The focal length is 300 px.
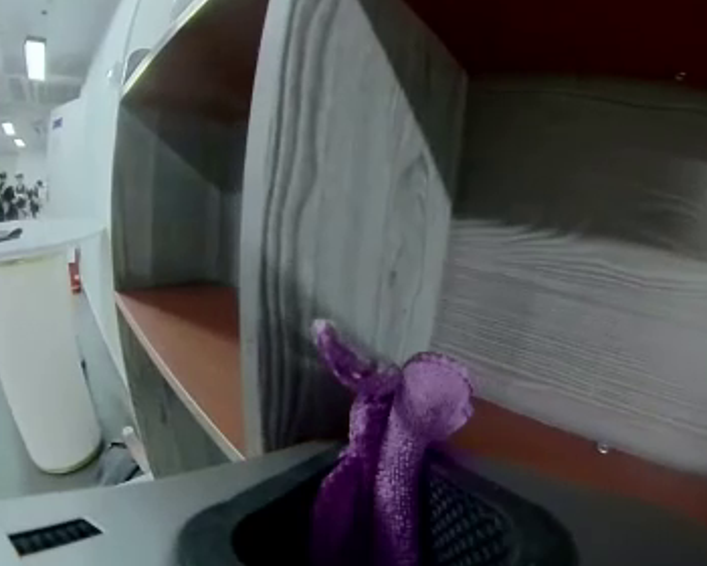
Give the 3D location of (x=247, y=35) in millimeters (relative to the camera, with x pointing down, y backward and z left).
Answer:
(-142, -145, 64)

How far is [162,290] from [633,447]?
1.453 ft

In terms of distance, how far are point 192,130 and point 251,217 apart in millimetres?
318

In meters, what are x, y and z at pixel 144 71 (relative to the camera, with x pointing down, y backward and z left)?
(-0.163, -0.189, 0.166)

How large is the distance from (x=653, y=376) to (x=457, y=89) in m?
0.201

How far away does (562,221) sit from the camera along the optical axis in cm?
14.7

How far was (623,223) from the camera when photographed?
4.92 inches

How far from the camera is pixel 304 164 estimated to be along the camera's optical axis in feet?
0.308

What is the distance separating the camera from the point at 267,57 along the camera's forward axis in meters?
0.079

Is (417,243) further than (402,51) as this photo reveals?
Yes

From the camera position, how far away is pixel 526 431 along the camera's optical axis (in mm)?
148

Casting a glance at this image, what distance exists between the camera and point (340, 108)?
0.323 ft

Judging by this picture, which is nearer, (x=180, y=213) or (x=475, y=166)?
(x=475, y=166)

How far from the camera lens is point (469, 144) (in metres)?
0.178

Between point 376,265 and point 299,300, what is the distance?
0.044m

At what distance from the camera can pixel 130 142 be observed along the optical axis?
0.906ft

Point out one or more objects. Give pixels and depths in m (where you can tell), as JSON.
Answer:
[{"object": "purple mesh cloth", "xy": [378, 518]}, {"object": "upright grey divider", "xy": [354, 154], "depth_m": 0.109}, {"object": "red-brown compartment floor", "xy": [685, 488]}]

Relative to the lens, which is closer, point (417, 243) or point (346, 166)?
point (346, 166)
